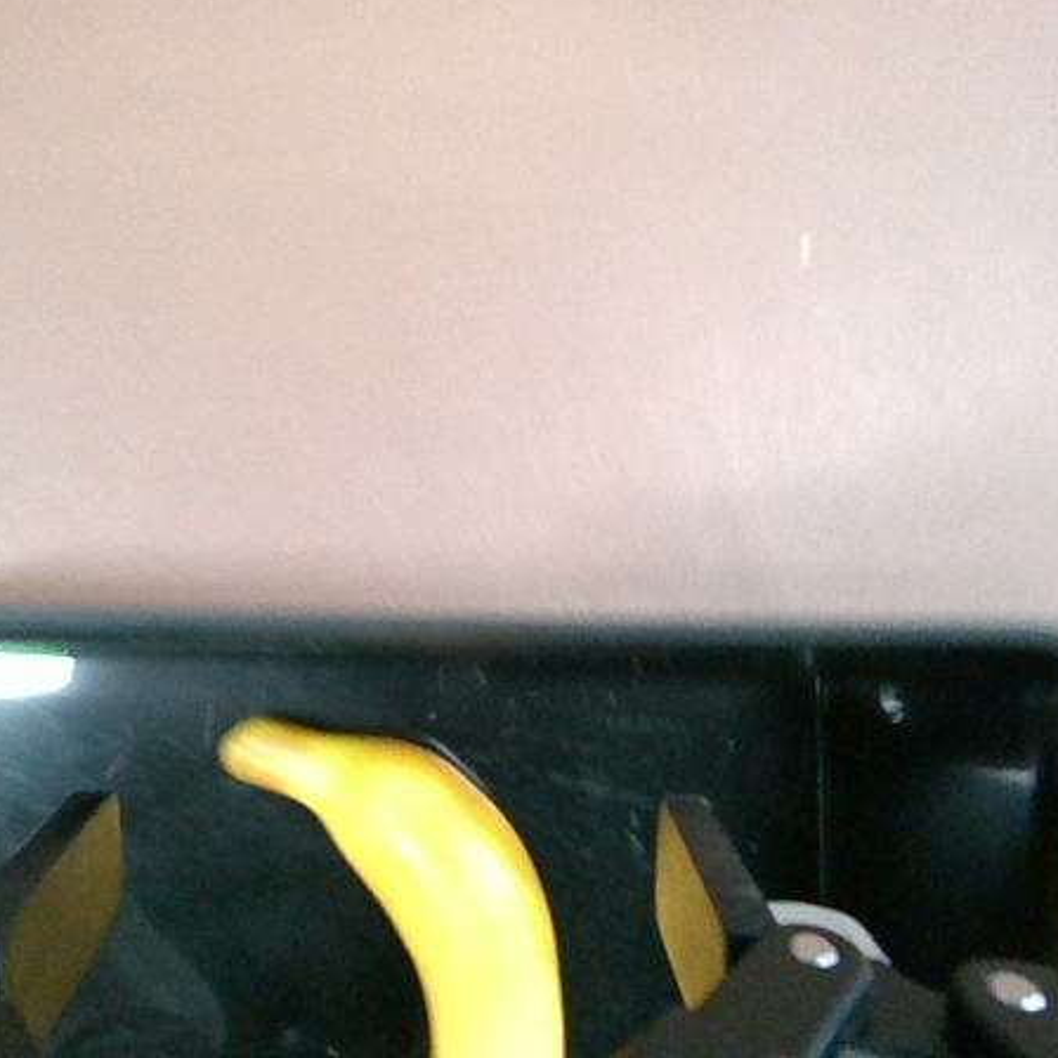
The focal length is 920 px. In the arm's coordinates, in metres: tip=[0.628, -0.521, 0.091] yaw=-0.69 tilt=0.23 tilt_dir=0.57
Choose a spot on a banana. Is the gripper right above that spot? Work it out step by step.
Banana: pixel (452, 872)
Going straight down, the gripper lands at: (389, 781)
Gap right in the picture ≈ 0.015 m
Gap up in the picture ≈ -0.021 m
Picture right, in the arm's axes = (cos(yaw), sin(yaw)) = (cos(-0.69), sin(-0.69)) = (0.771, -0.637)
Picture up, in the arm's axes = (-sin(yaw), cos(yaw)) = (0.637, 0.771)
Move = gap right × picture right + gap up × picture up = 0.015 × (0.771, -0.637) + (-0.021) × (0.637, 0.771) = (-0.002, -0.026) m
New position = tip + move = (0.628, -0.521) + (-0.002, -0.026) = (0.626, -0.547) m
Distance to move = √((-0.002)² + (-0.026)²) = 0.026 m
Lined up (within 0.02 m)? 0.026 ≥ 0.02, so no
